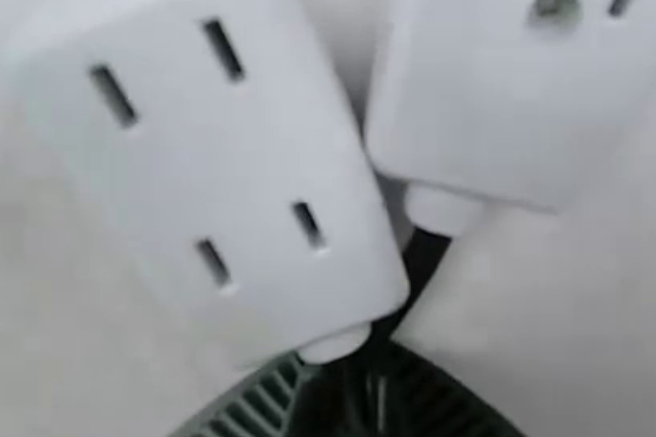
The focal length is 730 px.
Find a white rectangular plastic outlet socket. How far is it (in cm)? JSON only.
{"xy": [180, 84], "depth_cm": 6.9}
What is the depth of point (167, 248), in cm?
8.0
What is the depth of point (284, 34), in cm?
6.9
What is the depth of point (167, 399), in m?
0.104
